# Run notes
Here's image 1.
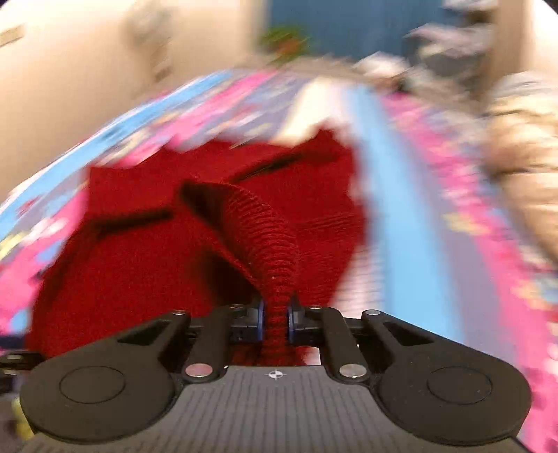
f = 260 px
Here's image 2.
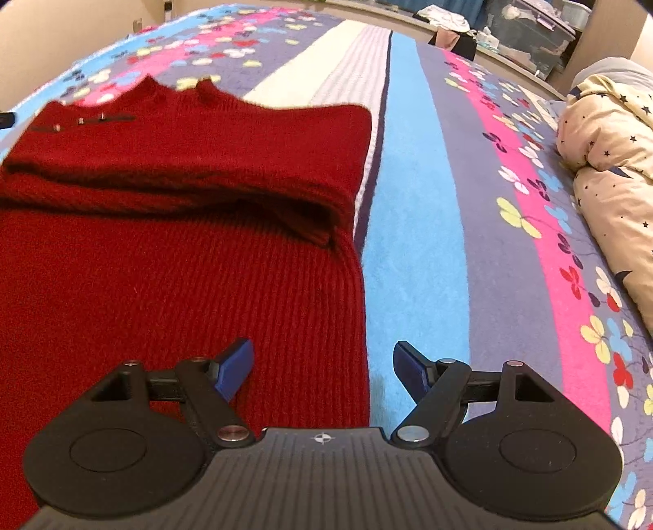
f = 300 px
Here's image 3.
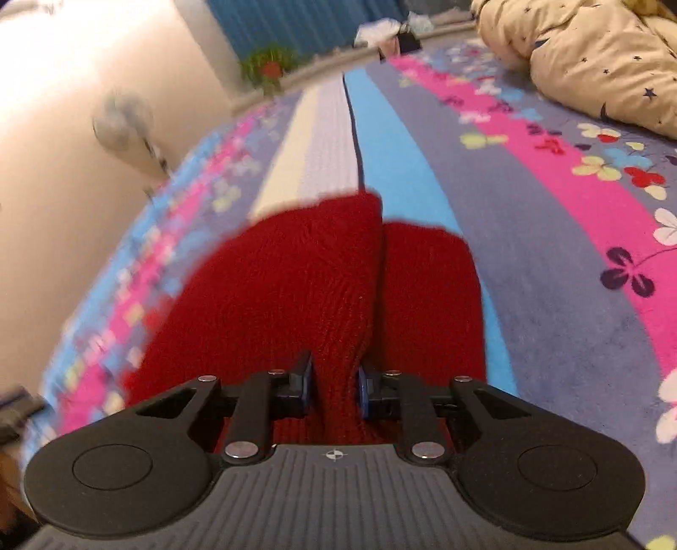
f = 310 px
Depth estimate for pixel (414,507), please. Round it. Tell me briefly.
About 4 centimetres.
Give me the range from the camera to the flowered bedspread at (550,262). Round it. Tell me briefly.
Roughly 24 centimetres from the viewpoint.
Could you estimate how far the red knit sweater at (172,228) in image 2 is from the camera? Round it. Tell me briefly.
Roughly 21 centimetres.
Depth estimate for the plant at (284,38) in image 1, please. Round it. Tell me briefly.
Around 164 centimetres.
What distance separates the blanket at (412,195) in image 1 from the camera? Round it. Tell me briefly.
I'd estimate 44 centimetres.
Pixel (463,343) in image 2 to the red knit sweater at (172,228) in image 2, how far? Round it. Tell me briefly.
Looks like 24 centimetres.
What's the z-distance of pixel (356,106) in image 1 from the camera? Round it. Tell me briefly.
88 centimetres or so.
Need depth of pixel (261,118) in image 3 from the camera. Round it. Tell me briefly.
It's about 120 centimetres away.
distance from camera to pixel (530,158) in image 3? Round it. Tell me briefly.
Somewhere near 35 centimetres.
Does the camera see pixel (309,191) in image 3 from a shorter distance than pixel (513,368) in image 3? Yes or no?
No.
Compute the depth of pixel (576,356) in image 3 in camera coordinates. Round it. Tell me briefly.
18 centimetres or so.
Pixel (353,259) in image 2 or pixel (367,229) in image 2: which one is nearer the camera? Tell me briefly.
Pixel (353,259) in image 2 is closest.
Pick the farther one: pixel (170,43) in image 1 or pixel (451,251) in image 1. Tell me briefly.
It's pixel (170,43) in image 1.
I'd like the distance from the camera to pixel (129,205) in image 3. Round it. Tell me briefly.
It's about 179 centimetres away.
